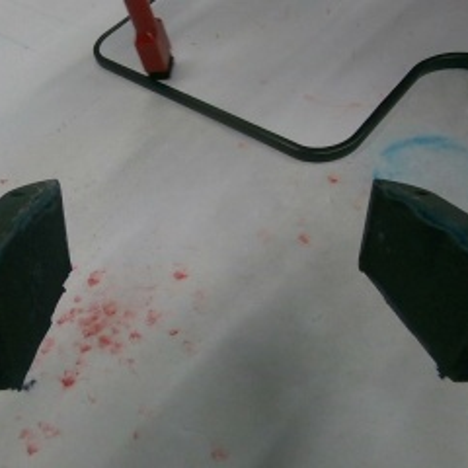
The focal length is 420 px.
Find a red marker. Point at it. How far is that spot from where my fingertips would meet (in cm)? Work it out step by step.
Where the fingertips would meet: pixel (211, 215), depth ≈ 10.8 cm
Red marker: pixel (151, 34), depth ≈ 19.2 cm
Forward = object depth - fingertip depth = 19.2 - 10.8 = 8.4 cm
Right of the fingertips ≈ -2.4 cm
Down from the fingertips ≈ -8.7 cm
Distance = √(forward² + right² + down²) = √(8.4² + (-2.4)² + (-8.7)²) = 12.3 cm
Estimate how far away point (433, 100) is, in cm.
17.5
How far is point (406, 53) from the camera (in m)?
0.187
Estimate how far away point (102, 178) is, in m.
0.185
